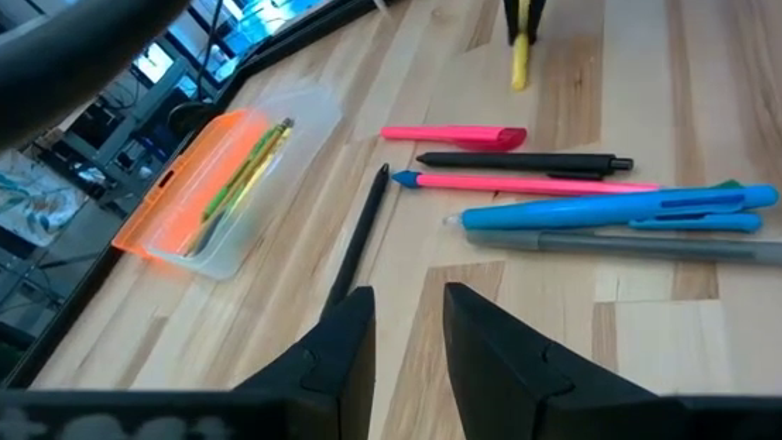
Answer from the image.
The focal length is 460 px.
Only counting the approach direction, the black pen @ (561, 165) is forward of the fingertip plane by six inches.
The distance between the camera and the blue pen @ (702, 208) comes out to seven inches.
From the fingertips, the nearer of the grey pen @ (705, 250) and the pink pencil @ (511, 185) is the grey pen.
To be in line with the black pen @ (561, 165), the fingertips should slide four inches right.
In this image, the blue pen @ (702, 208) sits on the gripper's right.
